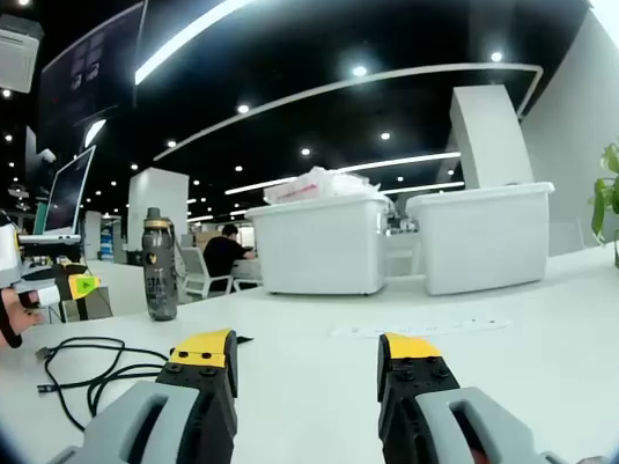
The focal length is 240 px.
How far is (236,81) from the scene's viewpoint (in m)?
2.585

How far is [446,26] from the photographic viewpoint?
1543mm

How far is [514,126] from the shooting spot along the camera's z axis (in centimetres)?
180.8

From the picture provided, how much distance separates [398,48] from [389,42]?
142 millimetres

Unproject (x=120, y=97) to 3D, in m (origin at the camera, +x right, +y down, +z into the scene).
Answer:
(-0.496, -0.338, 0.422)

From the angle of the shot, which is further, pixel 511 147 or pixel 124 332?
pixel 511 147

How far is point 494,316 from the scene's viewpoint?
30.6 centimetres

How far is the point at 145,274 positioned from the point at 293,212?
1.386 ft

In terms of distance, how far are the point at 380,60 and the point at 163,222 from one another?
2894mm

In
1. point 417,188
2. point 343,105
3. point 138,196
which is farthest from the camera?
point 417,188

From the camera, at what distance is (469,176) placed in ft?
7.764

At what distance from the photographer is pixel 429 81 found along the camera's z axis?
2.507 metres

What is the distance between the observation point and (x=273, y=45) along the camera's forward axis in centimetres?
206.4

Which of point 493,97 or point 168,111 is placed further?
point 168,111

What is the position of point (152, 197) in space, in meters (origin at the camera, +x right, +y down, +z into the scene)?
(-3.004, -0.616, 3.947)

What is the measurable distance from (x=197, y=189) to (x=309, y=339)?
5.984 m

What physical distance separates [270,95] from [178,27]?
1638 millimetres

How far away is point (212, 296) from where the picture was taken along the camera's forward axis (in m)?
2.456

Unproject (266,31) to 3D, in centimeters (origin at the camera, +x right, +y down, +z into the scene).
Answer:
(-45.3, -203.6, 186.1)

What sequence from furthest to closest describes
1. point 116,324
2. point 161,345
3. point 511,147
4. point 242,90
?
point 242,90 > point 511,147 > point 116,324 > point 161,345

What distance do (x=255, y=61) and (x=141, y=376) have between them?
9.897ft

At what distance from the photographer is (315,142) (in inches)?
169.22

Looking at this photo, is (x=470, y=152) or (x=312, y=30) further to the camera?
(x=470, y=152)
